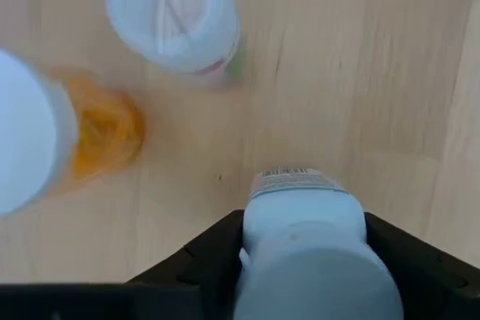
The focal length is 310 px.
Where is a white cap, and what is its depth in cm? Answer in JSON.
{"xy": [20, 114], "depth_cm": 7.7}
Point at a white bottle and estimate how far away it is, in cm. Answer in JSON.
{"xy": [320, 295], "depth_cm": 6.7}
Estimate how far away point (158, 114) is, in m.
0.14
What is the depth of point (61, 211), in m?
0.15
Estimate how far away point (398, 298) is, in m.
0.07
